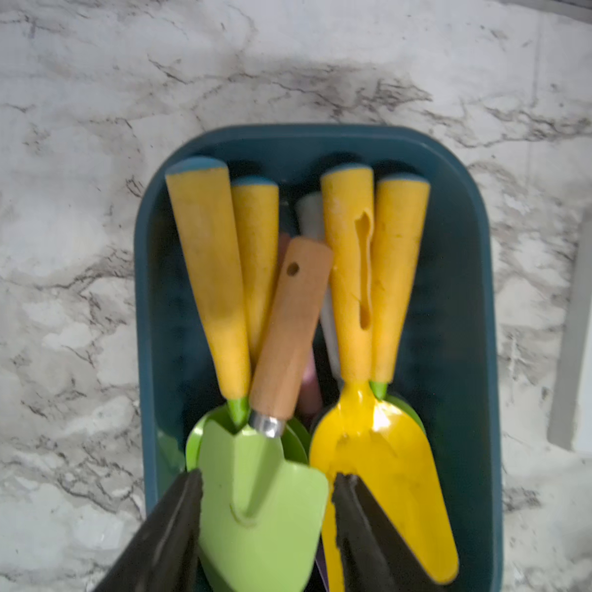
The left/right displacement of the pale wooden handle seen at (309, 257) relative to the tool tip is 2.1 centimetres to the right.
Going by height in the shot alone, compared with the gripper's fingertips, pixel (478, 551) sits lower.
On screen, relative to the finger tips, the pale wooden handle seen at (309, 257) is higher.
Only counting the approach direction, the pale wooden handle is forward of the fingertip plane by 8.8 centimetres.
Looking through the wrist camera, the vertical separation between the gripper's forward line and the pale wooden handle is 3.4 centimetres up.
